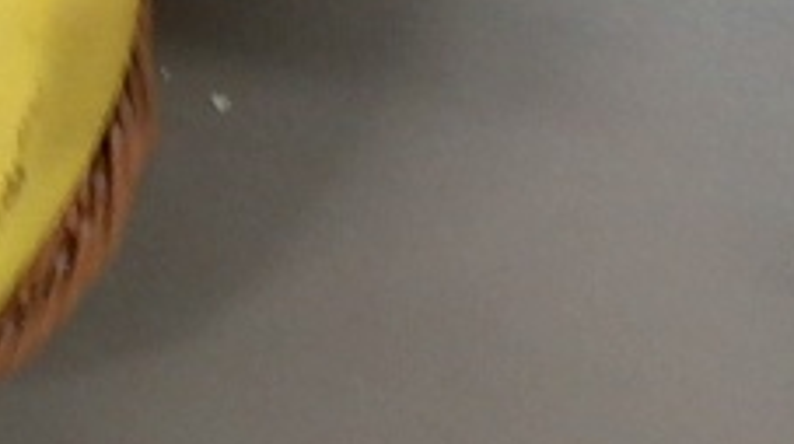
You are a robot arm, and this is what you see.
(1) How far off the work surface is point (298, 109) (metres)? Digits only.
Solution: 0.00
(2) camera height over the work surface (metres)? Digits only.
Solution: 0.33
